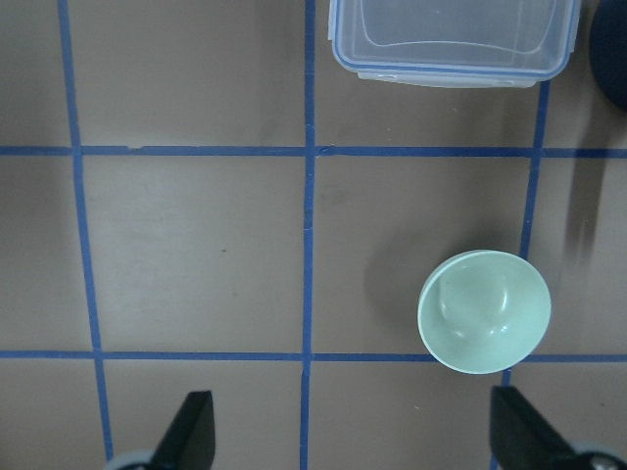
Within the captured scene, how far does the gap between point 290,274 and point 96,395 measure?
11.16 inches

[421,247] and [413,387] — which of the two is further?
[413,387]

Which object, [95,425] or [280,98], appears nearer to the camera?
[280,98]

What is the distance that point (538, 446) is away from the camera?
4.49 inches

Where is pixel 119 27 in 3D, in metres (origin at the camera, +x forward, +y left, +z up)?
(0.446, 0.198, 0.202)

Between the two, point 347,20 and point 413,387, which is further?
point 413,387

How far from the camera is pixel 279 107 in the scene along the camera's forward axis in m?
0.466

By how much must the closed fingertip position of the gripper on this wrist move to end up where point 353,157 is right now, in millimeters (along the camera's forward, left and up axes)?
(319, -25, 139)

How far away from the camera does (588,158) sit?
47.7 centimetres

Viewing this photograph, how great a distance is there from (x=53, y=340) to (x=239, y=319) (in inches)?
8.72

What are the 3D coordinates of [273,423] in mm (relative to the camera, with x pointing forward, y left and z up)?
(556, 56, -236)

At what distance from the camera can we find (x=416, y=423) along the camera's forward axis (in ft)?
1.824

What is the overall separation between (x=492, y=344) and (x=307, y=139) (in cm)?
30.3

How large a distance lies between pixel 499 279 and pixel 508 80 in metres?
0.216

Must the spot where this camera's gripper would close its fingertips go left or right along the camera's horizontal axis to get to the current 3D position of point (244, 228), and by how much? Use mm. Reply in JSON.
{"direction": "left", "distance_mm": 93}

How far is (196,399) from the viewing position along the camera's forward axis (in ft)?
0.450

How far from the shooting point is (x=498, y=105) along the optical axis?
465 mm

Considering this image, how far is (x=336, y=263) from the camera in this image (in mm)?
507

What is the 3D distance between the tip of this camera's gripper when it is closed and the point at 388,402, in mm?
423

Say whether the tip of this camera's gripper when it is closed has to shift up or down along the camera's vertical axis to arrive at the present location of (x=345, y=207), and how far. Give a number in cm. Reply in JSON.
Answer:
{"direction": "up", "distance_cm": 8.7}

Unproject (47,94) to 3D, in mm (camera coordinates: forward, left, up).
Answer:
(461, 278, 141)

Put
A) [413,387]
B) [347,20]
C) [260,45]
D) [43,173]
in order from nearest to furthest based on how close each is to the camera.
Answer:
[347,20]
[260,45]
[43,173]
[413,387]

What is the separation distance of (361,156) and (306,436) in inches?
13.73

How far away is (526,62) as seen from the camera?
0.395 meters

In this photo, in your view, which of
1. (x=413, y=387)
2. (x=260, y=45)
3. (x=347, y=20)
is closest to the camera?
(x=347, y=20)

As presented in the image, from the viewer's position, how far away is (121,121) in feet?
1.535

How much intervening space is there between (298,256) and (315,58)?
0.209 m
